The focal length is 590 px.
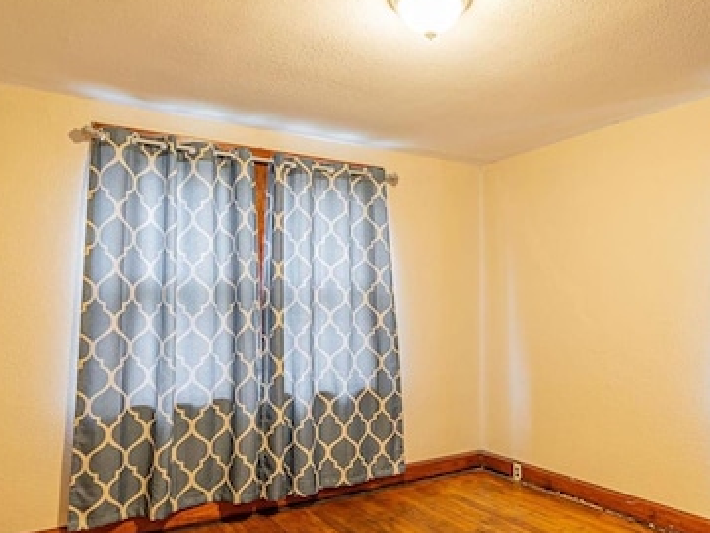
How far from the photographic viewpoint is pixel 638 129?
3.31 meters

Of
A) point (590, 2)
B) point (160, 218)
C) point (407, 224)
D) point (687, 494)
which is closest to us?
point (590, 2)

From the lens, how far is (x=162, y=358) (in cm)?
335

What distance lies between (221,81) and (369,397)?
81.5 inches

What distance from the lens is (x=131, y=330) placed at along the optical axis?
10.8 ft

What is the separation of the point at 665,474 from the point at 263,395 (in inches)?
92.9

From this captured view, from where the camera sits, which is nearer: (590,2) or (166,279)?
(590,2)

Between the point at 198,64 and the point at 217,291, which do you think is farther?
the point at 217,291

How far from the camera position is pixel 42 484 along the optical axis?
3187mm

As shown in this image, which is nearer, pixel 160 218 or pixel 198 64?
pixel 198 64

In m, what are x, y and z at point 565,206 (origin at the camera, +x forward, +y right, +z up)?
(3.82, 1.40, 0.40)

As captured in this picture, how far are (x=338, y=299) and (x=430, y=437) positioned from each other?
1287mm

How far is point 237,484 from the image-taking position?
347 centimetres

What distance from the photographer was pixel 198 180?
3.55 metres

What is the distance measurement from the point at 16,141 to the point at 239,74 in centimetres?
119

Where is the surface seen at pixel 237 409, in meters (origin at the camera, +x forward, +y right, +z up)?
(3.52, -0.66, -0.84)

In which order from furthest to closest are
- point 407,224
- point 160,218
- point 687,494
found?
point 407,224 → point 160,218 → point 687,494

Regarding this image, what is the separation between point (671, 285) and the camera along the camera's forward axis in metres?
3.05

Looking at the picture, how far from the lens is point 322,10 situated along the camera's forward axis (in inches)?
91.4

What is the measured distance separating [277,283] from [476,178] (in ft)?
6.09

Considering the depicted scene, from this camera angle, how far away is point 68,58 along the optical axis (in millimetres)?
2882

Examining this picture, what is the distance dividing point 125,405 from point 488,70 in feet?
8.13

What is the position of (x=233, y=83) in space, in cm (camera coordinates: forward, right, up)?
(311, -57, 88)
